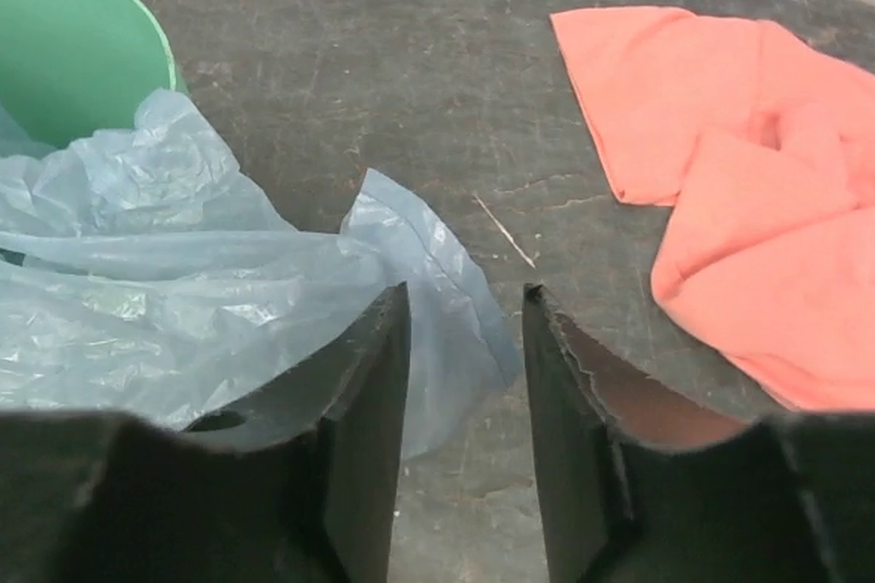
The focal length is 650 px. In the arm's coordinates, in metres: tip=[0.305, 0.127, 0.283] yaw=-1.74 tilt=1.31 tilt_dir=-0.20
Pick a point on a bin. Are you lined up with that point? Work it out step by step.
Bin: pixel (9, 30)
Where the gripper would land if lowered straight down: (461, 312)
Error right in the picture ~ -0.158 m
Error up in the picture ~ 0.110 m
Picture right, in the arm's axes = (cos(yaw), sin(yaw)) = (cos(-1.74), sin(-1.74)) = (-0.168, -0.986)
Picture up, in the arm's axes = (-sin(yaw), cos(yaw)) = (0.986, -0.168)
Move = error right * picture right + error up * picture up = -0.158 * (-0.168, -0.986) + 0.110 * (0.986, -0.168) = (0.135, 0.137) m
Target = tip + move = (0.305, 0.127) + (0.135, 0.137) = (0.440, 0.264) m
Length of the move = sqrt(0.135**2 + 0.137**2) = 0.192 m
Lined up (within 0.02 m)? 0.192 >= 0.02, so no
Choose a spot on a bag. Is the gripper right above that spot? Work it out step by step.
Bag: pixel (112, 300)
Where the gripper would land if lowered straight down: (461, 312)
Error right in the picture ~ -0.080 m
Error up in the picture ~ -0.001 m
Picture right, in the arm's axes = (cos(yaw), sin(yaw)) = (cos(-1.74), sin(-1.74)) = (-0.168, -0.986)
Picture up, in the arm's axes = (-sin(yaw), cos(yaw)) = (0.986, -0.168)
Move = error right * picture right + error up * picture up = -0.080 * (-0.168, -0.986) + (-0.001) * (0.986, -0.168) = (0.012, 0.079) m
Target = tip + move = (0.305, 0.127) + (0.012, 0.079) = (0.317, 0.206) m
Length of the move = sqrt(0.012**2 + 0.079**2) = 0.080 m
Lined up (within 0.02 m)? 0.080 >= 0.02, so no
